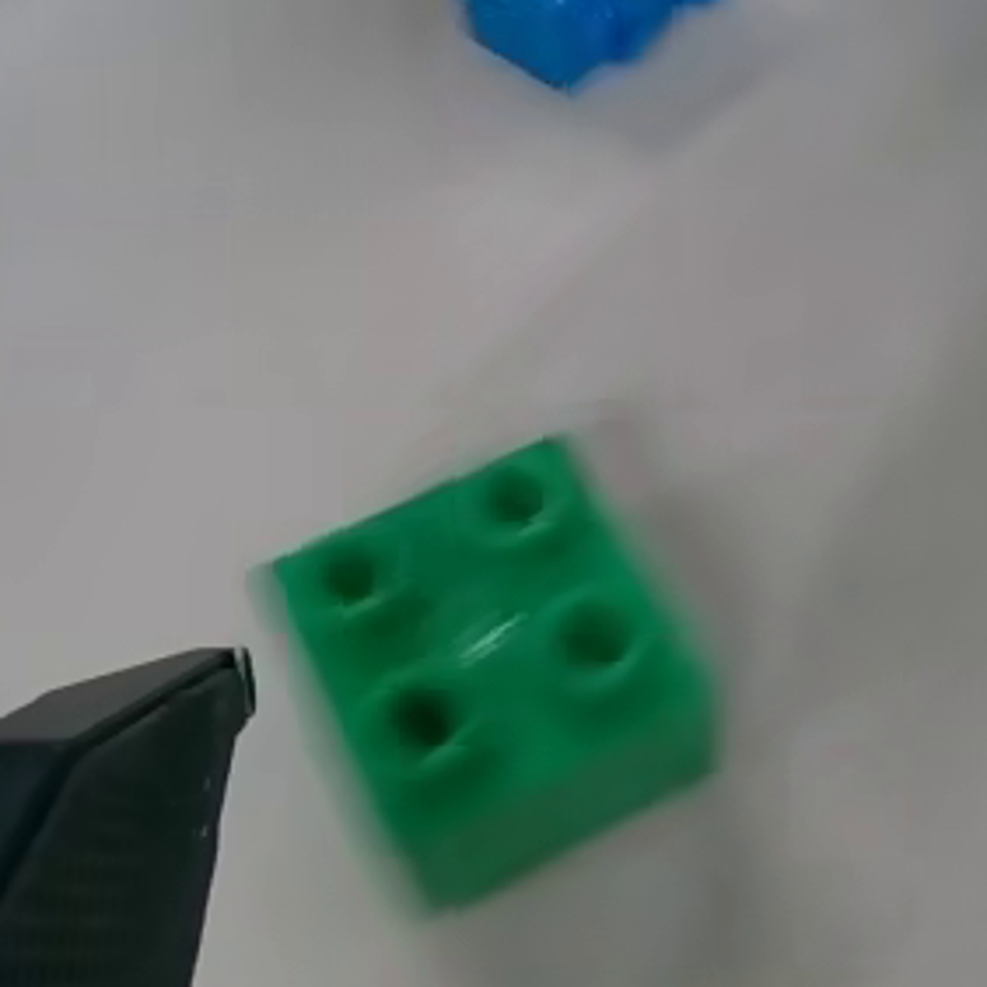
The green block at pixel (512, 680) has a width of 0.033 m.
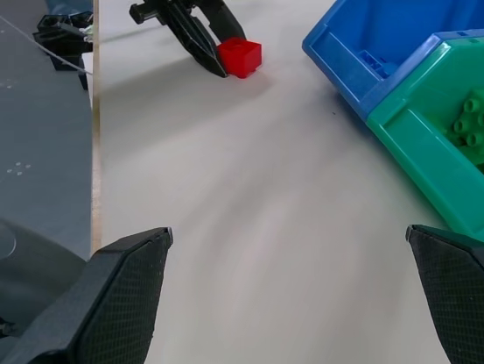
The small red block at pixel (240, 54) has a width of 0.040 m.
